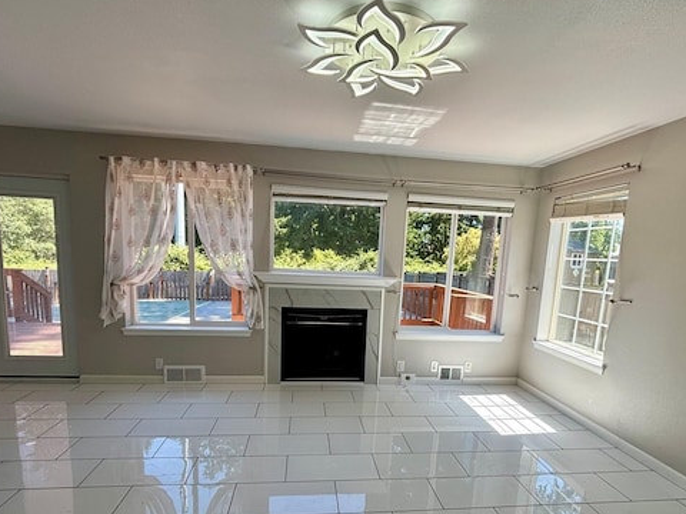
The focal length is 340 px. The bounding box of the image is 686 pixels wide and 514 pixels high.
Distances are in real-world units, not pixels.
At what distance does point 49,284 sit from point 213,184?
1889 mm

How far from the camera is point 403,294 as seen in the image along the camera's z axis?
374cm

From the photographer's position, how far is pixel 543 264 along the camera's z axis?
137 inches

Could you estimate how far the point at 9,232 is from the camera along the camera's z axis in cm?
322

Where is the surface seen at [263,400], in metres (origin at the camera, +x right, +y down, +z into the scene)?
(-0.73, 1.33, 3.14)

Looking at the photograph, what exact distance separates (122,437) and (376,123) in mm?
2996

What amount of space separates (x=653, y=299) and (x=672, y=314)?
0.52 feet

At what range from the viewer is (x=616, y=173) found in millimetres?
2700

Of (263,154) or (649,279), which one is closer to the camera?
(649,279)

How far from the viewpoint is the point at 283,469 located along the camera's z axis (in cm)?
217

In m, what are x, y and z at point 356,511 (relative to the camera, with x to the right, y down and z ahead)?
(0.07, 1.38, 1.84)

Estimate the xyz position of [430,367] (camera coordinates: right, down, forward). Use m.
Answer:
(0.97, 1.22, 3.73)

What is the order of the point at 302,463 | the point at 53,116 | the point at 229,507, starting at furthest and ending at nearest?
the point at 53,116 > the point at 302,463 > the point at 229,507

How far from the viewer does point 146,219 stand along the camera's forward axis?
10.6 feet

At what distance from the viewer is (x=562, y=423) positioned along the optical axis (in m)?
2.93

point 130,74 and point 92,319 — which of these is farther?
point 92,319

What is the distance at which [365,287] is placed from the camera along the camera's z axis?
3.54m

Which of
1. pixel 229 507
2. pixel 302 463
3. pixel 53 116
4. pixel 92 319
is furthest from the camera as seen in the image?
pixel 92 319

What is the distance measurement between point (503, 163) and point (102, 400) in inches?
178

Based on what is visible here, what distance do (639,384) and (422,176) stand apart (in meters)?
2.48

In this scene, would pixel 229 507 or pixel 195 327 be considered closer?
pixel 229 507

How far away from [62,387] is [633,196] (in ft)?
17.2

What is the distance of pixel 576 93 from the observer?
77.3 inches
